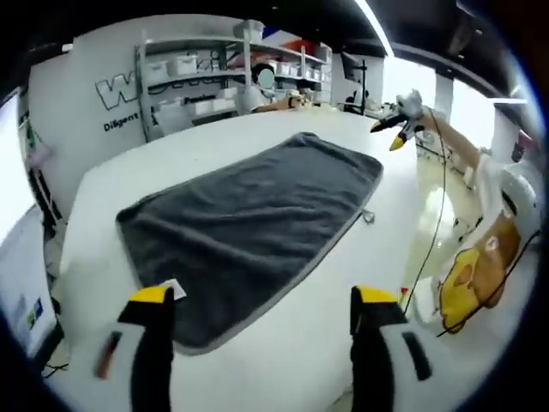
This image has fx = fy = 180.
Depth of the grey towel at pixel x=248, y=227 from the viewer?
Its depth is about 26.8 centimeters.
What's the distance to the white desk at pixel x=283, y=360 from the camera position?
Looks like 12.8 centimeters.
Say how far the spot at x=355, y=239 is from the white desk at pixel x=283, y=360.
Somewhere around 20.2 centimeters.
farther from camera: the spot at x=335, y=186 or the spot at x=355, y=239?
The spot at x=335, y=186 lies farther out.
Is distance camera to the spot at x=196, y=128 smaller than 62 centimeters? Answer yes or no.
no
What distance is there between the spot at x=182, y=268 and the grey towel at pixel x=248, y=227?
I get 11.4 centimeters.
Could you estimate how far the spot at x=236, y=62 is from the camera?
About 234.1 centimeters.
